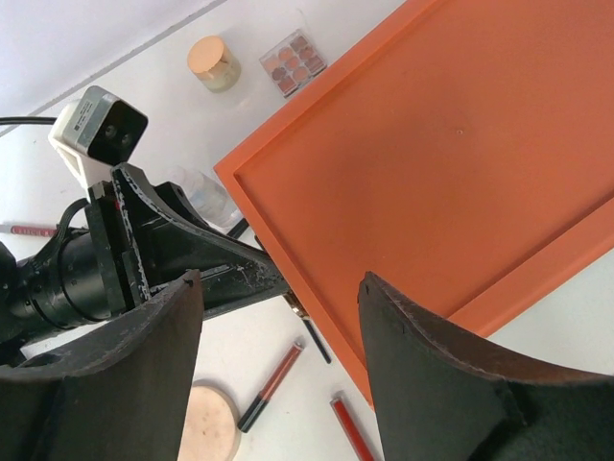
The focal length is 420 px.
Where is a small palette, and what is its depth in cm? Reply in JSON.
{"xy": [294, 62], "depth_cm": 51.8}
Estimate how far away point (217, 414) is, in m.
0.42
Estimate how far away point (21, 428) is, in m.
0.05
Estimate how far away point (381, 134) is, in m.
0.22
